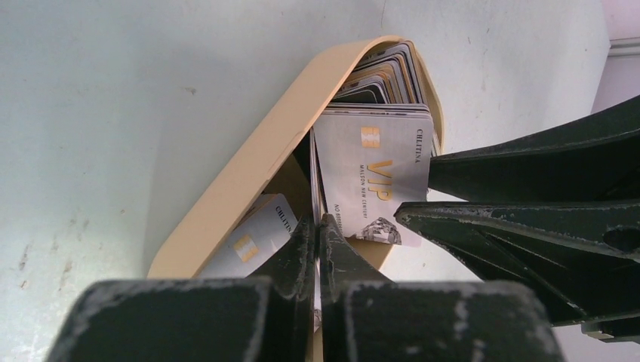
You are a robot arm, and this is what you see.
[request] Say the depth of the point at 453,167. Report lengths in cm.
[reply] The depth is 15.2 centimetres.
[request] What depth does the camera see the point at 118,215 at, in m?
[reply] Close to 0.133 metres.
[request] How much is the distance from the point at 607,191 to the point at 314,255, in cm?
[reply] I'd say 12.4 centimetres.
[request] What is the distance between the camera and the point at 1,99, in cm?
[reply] Roughly 10.4 centimetres from the viewpoint.
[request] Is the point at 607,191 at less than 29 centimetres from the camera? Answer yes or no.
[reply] Yes.
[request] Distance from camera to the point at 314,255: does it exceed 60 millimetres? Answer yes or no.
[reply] Yes.
